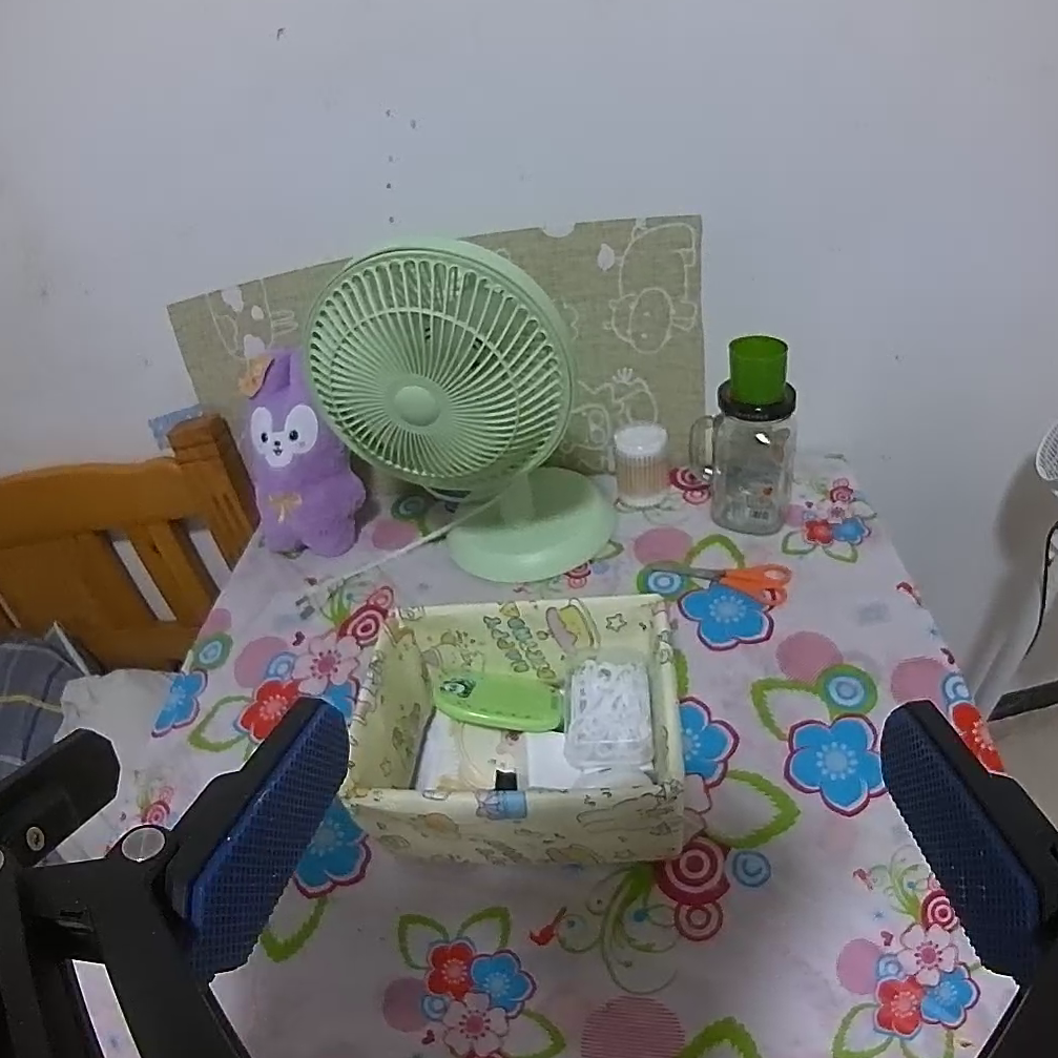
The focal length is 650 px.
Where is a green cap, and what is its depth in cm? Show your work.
Pixel: (754, 358)
Edges: (758, 335), (758, 406)
Size in the image = 406 - 335 = 71 px
True size: about 6.4 cm
Distance from the camera = focal length * true size / size in the image = 650 * 6.4 / 71 = 58.6 cm
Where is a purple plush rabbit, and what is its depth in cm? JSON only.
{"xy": [311, 496], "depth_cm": 63.3}
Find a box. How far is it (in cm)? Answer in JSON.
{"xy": [503, 638], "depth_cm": 45.8}
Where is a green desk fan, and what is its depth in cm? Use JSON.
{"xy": [439, 358], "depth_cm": 42.9}
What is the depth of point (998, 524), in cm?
84.8
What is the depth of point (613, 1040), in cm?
28.4
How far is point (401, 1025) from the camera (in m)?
0.291
